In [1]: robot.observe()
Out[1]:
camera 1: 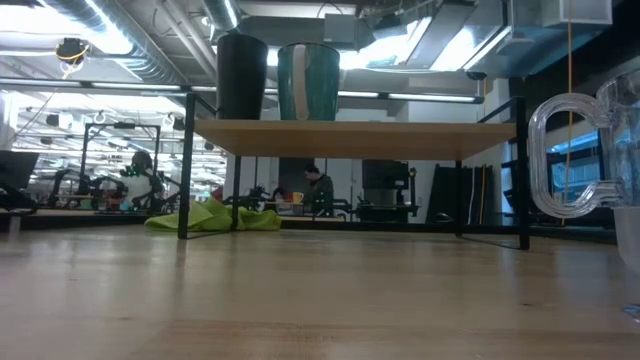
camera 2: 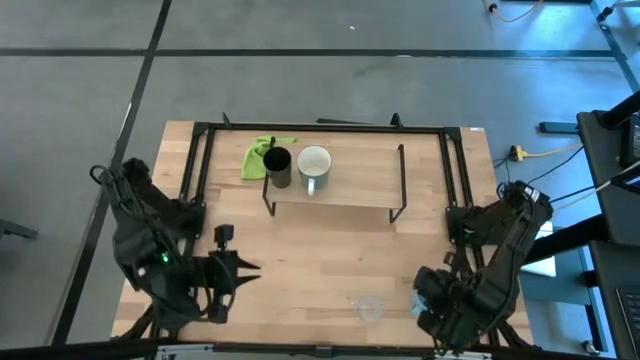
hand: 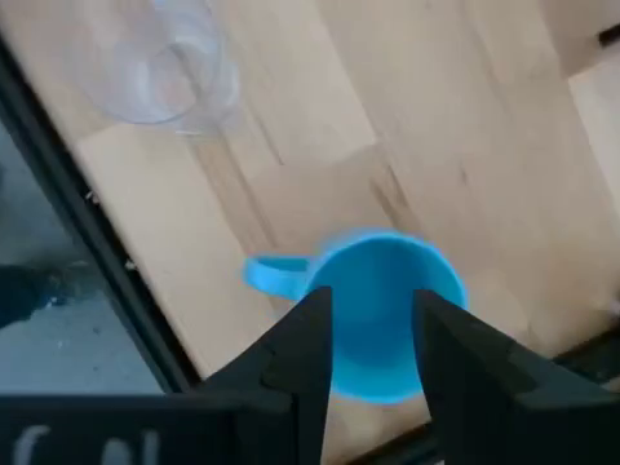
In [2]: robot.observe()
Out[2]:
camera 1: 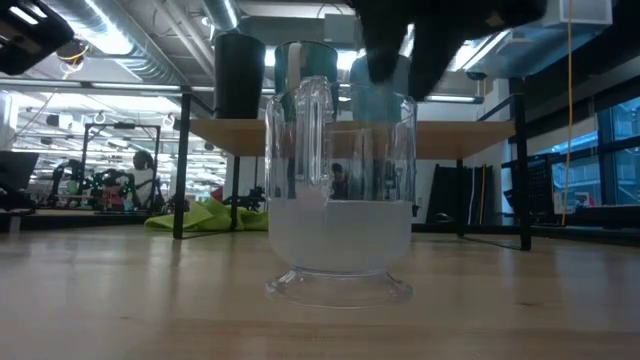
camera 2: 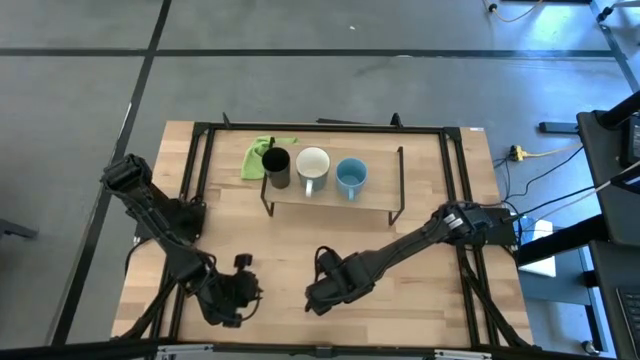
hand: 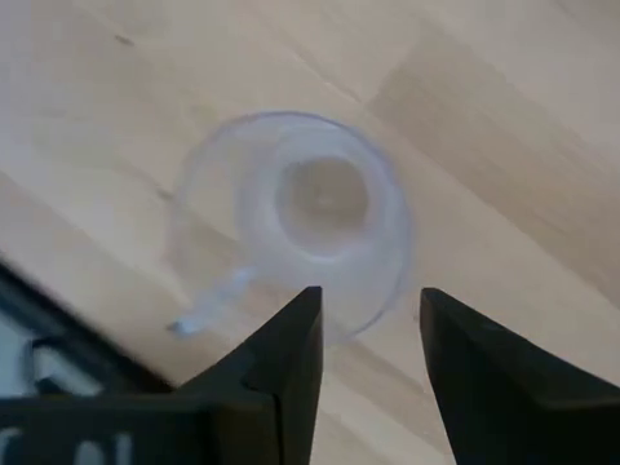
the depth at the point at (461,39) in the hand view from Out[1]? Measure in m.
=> 0.275
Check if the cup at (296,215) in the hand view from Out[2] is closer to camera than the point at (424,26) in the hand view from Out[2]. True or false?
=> False
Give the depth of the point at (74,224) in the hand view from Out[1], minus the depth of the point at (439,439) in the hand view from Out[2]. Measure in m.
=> 0.069
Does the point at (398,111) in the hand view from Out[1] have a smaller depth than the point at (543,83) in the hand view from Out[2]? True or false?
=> False
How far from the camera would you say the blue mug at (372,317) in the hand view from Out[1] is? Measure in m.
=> 0.214
